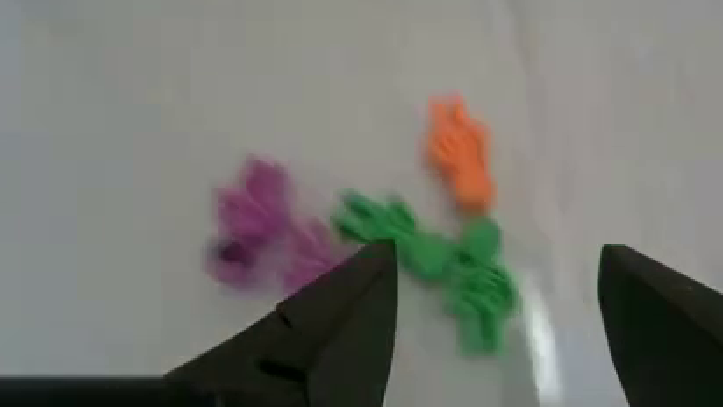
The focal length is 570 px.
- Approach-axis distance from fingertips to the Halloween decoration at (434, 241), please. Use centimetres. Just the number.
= 4.6
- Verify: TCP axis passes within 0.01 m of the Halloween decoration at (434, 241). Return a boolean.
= False
